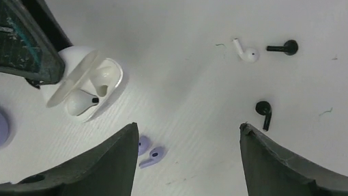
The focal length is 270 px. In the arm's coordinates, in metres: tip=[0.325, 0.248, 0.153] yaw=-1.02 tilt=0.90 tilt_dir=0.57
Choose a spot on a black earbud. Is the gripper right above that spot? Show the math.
Black earbud: at (282, 47)
Where the gripper would land: (193, 115)
Offset right in the picture ≈ 0.094 m
Offset up in the picture ≈ 0.071 m
Picture right, in the arm's axes = (cos(yaw), sin(yaw)) = (cos(-1.02), sin(-1.02)) = (0.523, -0.852)
Picture up, in the arm's axes = (-sin(yaw), cos(yaw)) = (0.852, 0.523)
Move = offset right × picture right + offset up × picture up = 0.094 × (0.523, -0.852) + 0.071 × (0.852, 0.523) = (0.110, -0.043) m
New position = tip + move = (0.325, 0.248) + (0.110, -0.043) = (0.435, 0.205) m
Length of the move = √(0.110² + (-0.043)²) = 0.118 m
Lined up (within 0.02 m)? 0.118 ≥ 0.02, so no
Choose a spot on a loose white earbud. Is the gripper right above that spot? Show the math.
Loose white earbud: at (245, 51)
Where the gripper would land: (193, 115)
Offset right in the picture ≈ 0.056 m
Offset up in the picture ≈ 0.068 m
Picture right, in the arm's axes = (cos(yaw), sin(yaw)) = (cos(-1.02), sin(-1.02)) = (0.523, -0.852)
Picture up, in the arm's axes = (-sin(yaw), cos(yaw)) = (0.852, 0.523)
Move = offset right × picture right + offset up × picture up = 0.056 × (0.523, -0.852) + 0.068 × (0.852, 0.523) = (0.087, -0.012) m
New position = tip + move = (0.325, 0.248) + (0.087, -0.012) = (0.412, 0.236) m
Length of the move = √(0.087² + (-0.012)²) = 0.088 m
Lined up (within 0.02 m)? 0.088 ≥ 0.02, so no
